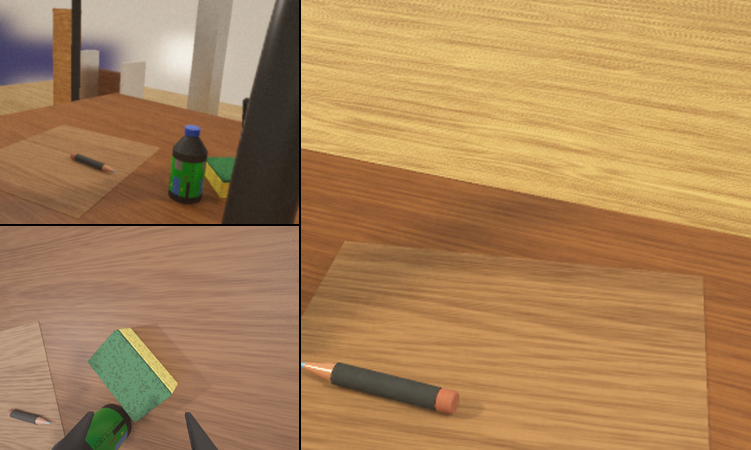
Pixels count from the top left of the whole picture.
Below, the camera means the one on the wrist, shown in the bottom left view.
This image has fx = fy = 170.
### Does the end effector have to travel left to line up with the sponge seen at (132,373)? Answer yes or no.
yes

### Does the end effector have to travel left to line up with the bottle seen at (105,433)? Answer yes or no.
yes

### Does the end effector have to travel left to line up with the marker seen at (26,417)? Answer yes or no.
yes

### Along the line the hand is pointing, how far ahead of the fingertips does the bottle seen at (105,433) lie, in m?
0.053 m

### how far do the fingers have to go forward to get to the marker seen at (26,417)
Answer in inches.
6.1 in

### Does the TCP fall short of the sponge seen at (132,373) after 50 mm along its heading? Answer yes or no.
yes

